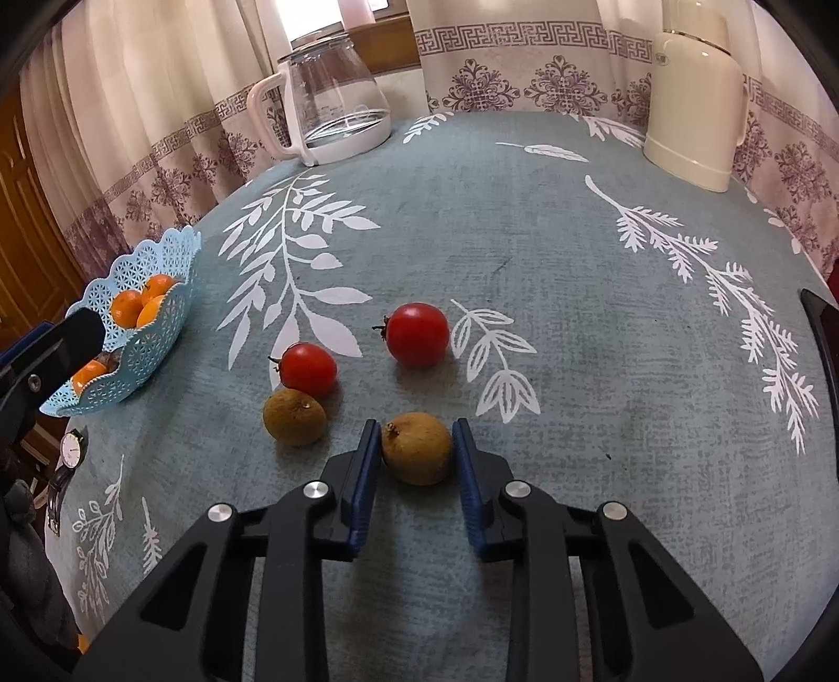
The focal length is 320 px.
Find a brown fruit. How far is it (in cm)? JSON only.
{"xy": [415, 439], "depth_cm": 10.6}
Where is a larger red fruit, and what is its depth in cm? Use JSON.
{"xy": [415, 332], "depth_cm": 13.9}
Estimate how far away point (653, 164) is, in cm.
25.7
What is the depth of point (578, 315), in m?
0.15
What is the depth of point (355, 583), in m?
0.09
